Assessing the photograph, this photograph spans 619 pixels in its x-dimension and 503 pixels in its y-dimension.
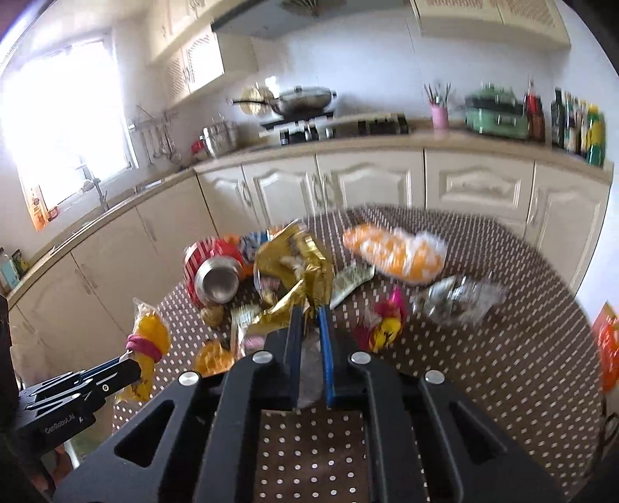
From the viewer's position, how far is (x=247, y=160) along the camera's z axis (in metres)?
1.03

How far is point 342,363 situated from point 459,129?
45.41 inches

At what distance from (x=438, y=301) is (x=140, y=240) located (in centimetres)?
129.0

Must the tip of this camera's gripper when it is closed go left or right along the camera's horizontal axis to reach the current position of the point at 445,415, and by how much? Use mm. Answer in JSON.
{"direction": "right", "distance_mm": 37}

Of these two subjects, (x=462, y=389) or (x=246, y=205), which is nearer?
(x=462, y=389)

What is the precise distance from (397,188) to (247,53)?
1.37 m

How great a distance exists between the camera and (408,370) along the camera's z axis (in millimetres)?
164

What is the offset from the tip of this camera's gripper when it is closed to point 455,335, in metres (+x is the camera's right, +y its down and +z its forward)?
(0.131, 0.038, 0.047)

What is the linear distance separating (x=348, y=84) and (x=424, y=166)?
795 millimetres

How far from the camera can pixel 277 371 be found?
75 millimetres

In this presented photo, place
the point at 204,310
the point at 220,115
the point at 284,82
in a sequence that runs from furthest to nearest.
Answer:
the point at 220,115 → the point at 284,82 → the point at 204,310

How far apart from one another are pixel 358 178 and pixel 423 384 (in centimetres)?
85.2

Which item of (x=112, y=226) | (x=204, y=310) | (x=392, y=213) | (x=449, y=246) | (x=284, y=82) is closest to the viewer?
(x=204, y=310)

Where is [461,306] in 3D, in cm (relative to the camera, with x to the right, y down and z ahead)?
(13.4, 4.7, 17.5)

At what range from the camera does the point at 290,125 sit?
103.4cm

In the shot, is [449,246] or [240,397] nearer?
[240,397]

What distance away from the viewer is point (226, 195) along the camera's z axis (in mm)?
1237

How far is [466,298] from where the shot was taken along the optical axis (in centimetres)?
17.2

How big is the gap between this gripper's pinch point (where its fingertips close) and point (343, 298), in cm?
13.2

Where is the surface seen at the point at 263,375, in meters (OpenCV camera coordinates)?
(-0.015, 0.042, 0.072)

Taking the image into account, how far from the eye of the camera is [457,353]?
0.16 m

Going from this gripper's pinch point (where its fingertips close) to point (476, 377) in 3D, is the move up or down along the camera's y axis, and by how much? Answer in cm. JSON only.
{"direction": "down", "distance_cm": 6.3}

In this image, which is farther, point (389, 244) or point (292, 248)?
point (389, 244)

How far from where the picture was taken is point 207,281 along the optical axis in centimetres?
25.8

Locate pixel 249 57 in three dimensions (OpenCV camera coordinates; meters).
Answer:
(-0.399, -1.307, 1.164)

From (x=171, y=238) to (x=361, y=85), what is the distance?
1.36 metres

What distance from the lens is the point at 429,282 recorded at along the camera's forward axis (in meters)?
0.24
